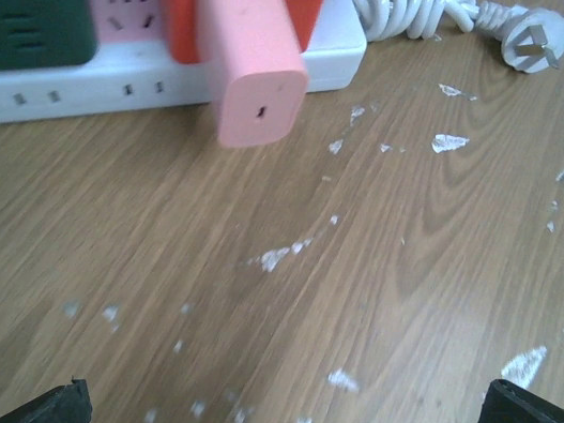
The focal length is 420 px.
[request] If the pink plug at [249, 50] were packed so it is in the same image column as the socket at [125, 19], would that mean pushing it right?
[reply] no
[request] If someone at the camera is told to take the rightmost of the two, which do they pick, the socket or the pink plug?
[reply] the pink plug
